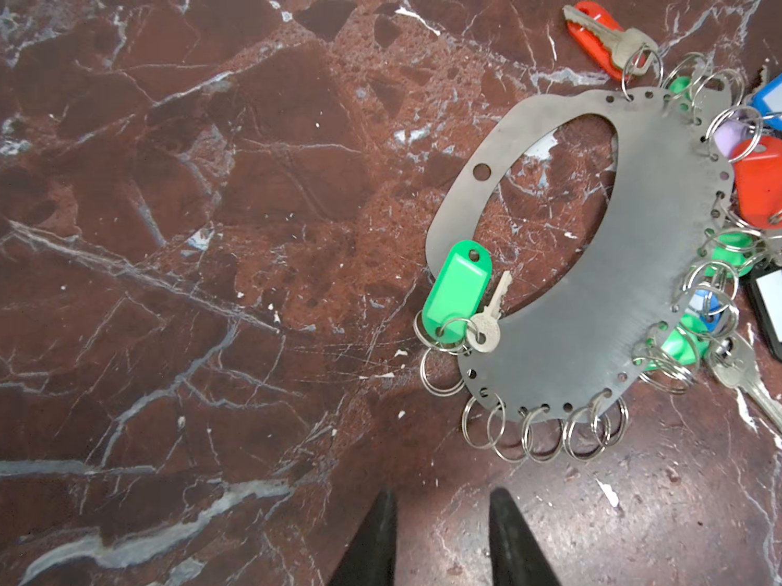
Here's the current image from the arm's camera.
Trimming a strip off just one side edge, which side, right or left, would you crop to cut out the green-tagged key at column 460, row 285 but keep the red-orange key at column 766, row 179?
left
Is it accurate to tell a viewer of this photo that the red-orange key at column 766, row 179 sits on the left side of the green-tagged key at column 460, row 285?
no
